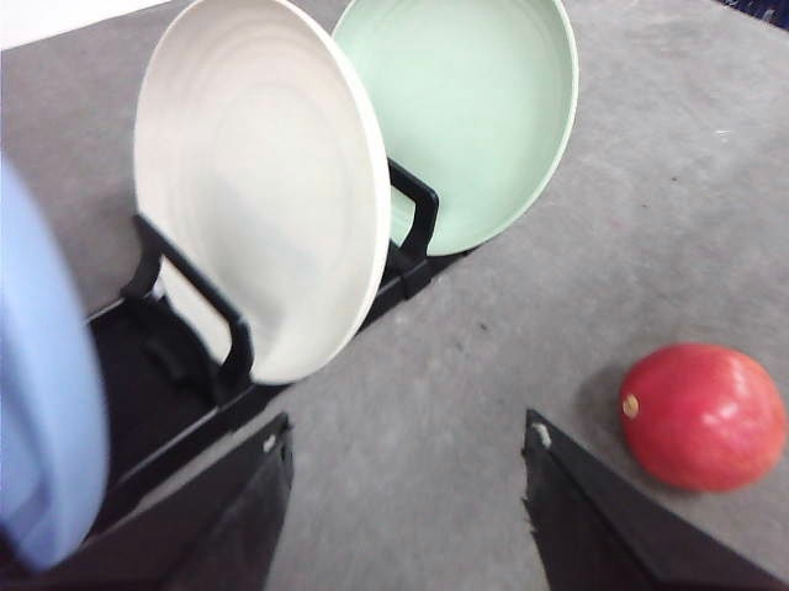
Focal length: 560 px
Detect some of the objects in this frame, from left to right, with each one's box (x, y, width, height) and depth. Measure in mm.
- black dish rack: [0, 160, 466, 430]; 324 mm
- white plate: [134, 0, 257, 383]; 328 mm
- green plate: [334, 0, 244, 255]; 397 mm
- red apple: [620, 344, 168, 147]; 283 mm

